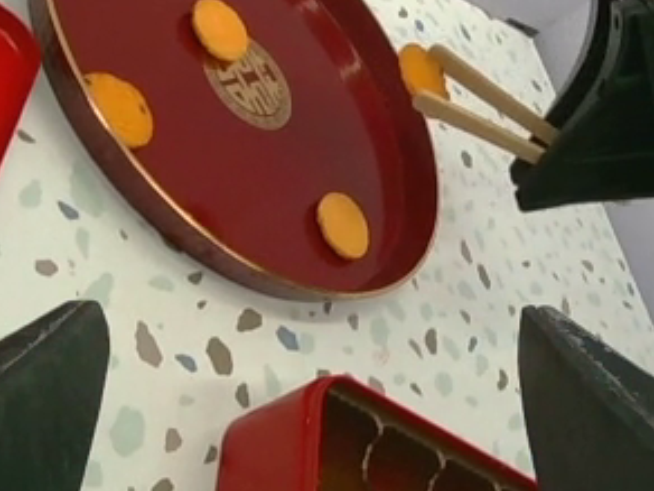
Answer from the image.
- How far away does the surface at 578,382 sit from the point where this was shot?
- 111 mm.
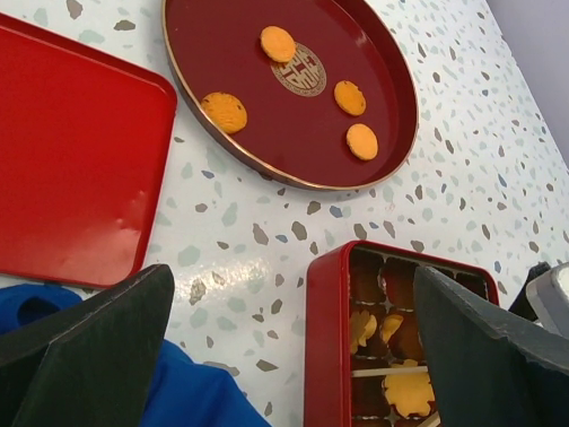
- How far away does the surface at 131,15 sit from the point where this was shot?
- 398 mm.
